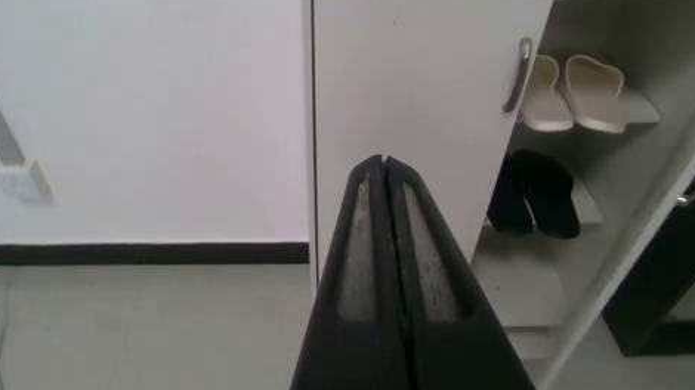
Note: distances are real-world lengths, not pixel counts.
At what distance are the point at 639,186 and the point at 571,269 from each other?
28.4cm

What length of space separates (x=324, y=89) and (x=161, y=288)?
84.1 centimetres

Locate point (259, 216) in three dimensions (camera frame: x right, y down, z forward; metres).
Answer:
(-0.214, 0.052, 1.175)

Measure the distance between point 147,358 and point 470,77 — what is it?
938 mm

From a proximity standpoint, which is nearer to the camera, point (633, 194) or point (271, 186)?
point (633, 194)

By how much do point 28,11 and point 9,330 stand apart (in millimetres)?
743

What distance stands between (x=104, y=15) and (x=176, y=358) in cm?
73.4

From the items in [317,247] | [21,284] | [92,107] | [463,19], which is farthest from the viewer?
[21,284]

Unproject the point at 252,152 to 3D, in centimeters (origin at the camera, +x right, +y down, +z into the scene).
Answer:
(-20.6, -9.1, 104.5)

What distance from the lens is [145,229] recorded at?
118.7 cm

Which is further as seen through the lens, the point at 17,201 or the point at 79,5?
the point at 17,201

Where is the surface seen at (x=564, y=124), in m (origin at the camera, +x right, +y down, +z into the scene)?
(0.309, -0.100, 0.692)

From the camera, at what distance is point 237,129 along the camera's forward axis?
3.284ft

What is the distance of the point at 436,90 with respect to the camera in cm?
61.3

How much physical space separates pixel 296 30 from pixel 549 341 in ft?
2.928

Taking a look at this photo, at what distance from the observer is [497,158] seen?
69.5cm

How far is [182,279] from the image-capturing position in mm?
1231

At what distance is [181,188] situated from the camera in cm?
110.3

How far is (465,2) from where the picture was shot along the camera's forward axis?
0.538 metres

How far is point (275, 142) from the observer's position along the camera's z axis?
1.029m

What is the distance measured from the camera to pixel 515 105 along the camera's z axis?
24.63 inches

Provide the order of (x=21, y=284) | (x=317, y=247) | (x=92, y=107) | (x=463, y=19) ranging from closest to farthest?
(x=463, y=19), (x=317, y=247), (x=92, y=107), (x=21, y=284)

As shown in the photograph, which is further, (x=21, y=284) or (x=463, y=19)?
(x=21, y=284)
